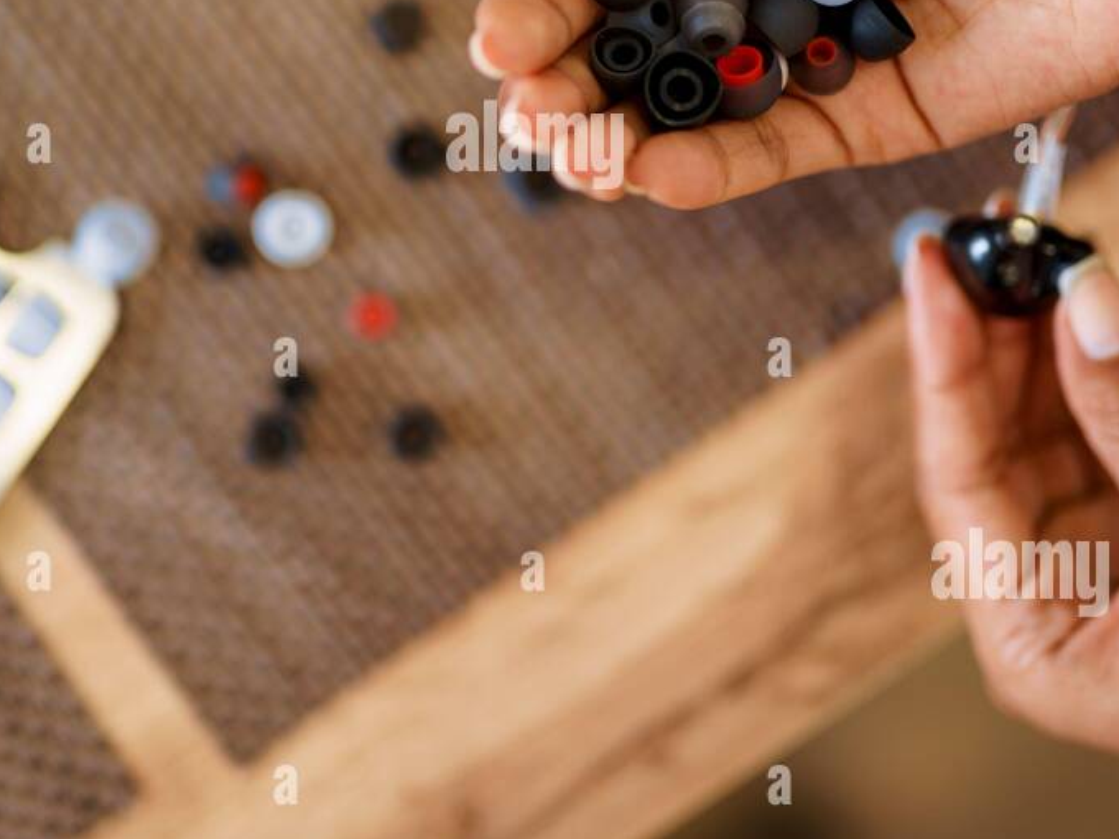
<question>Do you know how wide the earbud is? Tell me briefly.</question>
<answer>About 0.016 m.</answer>
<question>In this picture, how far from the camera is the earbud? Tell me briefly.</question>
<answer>Roughly 0.286 m.</answer>
